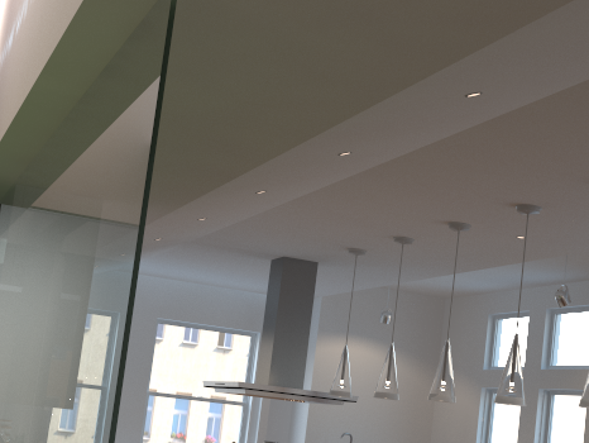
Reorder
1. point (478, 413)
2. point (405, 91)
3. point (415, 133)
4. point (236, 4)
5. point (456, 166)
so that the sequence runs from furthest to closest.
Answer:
point (478, 413)
point (456, 166)
point (415, 133)
point (405, 91)
point (236, 4)

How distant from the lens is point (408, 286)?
10458mm

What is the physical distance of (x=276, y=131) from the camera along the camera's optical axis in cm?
370

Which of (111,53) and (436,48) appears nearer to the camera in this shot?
(436,48)

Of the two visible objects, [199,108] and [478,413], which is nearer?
[199,108]

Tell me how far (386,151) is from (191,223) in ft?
6.93

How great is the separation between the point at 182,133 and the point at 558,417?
602cm

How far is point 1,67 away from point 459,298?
21.6 ft

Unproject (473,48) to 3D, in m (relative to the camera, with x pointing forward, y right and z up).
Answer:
(2.69, 0.43, 0.41)

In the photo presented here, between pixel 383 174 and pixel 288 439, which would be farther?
pixel 288 439

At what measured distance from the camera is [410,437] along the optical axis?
1073 cm

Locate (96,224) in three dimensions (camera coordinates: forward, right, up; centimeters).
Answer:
(295, -50, -1)

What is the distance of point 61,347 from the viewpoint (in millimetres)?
3155

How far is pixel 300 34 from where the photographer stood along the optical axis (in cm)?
277

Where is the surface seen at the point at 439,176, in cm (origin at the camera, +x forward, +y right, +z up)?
(515, 67, 21)

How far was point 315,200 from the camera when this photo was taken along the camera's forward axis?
6.08 meters

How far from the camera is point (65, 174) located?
367 cm

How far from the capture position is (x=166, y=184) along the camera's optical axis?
4.82 m

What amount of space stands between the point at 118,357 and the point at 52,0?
4.67ft

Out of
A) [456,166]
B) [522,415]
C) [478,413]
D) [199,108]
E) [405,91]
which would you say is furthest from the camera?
[478,413]

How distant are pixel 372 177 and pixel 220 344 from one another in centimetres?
582

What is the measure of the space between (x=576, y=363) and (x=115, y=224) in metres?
6.80

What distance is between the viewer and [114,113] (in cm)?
298
